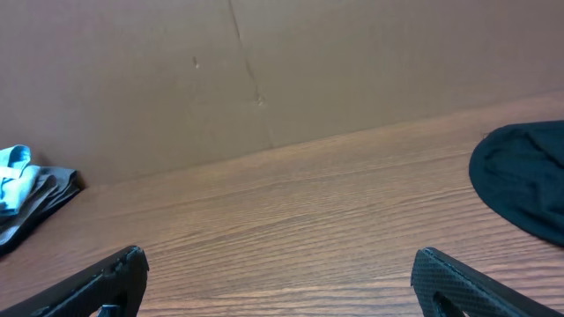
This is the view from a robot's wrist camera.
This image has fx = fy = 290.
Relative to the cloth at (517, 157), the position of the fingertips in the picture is lower.
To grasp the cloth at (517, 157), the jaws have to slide right.
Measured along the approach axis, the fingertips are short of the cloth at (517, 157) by 28.3 centimetres.
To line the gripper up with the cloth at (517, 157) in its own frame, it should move 32.4 centimetres to the right and 8.9 centimetres down.
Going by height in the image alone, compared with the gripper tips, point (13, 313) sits lower.
